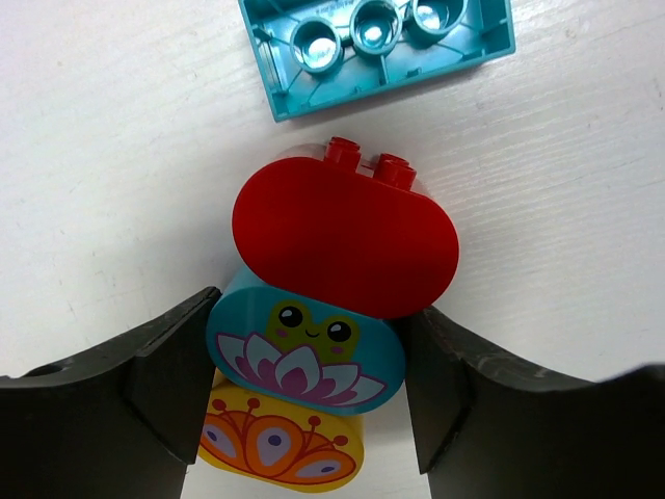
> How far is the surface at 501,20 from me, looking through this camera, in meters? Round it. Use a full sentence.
The range from the camera to the surface at 501,20 is 0.10 meters.
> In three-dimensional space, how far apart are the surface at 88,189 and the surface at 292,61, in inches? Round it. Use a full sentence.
The 3D distance between the surface at 88,189 and the surface at 292,61 comes to 3 inches.
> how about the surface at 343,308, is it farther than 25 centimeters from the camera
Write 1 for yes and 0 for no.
0
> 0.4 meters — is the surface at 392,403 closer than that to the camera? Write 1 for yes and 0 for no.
1
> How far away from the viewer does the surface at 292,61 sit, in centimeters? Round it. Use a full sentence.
In camera coordinates, the surface at 292,61 has a depth of 12 centimeters.
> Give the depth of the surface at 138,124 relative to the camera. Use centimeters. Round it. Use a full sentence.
The estimated depth of the surface at 138,124 from the camera is 14 centimeters.
